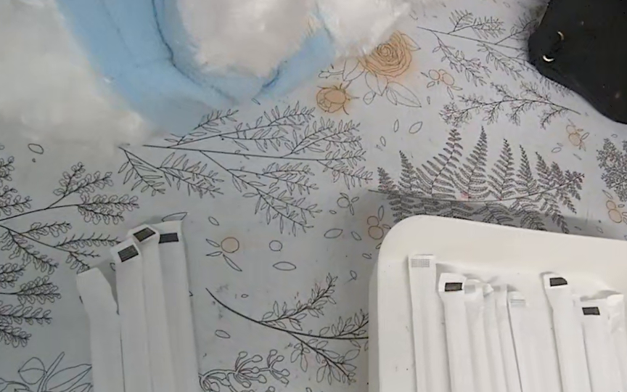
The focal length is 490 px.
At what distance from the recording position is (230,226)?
0.260m

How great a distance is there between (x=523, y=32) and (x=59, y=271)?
33.8cm

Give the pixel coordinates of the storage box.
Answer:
[387,346]

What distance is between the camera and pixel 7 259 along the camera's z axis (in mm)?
236

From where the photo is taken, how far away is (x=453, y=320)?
0.839ft

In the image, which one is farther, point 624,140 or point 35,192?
point 624,140

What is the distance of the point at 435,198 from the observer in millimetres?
290

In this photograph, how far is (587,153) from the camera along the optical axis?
331mm

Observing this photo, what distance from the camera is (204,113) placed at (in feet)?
0.779

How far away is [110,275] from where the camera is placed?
0.239 meters

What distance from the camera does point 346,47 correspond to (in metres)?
0.260

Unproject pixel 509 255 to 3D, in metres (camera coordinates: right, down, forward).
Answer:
(0.110, 0.031, 0.257)

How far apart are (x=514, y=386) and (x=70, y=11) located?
255 millimetres

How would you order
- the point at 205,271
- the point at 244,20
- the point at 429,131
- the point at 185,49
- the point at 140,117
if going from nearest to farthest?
the point at 244,20
the point at 185,49
the point at 140,117
the point at 205,271
the point at 429,131

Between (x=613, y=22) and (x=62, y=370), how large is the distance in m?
0.380

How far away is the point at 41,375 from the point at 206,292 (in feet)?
0.228

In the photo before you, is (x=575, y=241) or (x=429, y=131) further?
(x=429, y=131)

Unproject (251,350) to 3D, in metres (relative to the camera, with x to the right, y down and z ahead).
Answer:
(-0.027, 0.069, 0.238)
